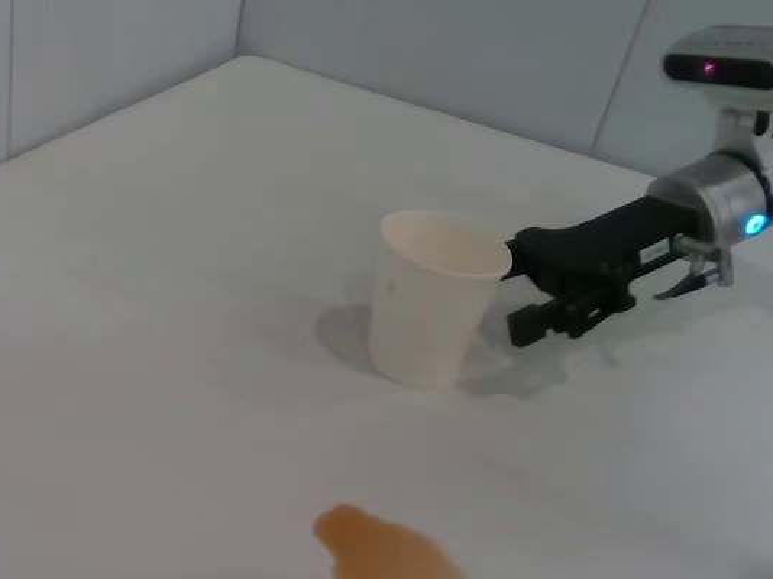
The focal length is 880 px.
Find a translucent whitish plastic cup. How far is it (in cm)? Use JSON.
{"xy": [443, 281], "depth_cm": 45.2}
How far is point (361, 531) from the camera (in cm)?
39.5
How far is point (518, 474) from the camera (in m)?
0.451
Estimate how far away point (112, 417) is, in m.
0.427
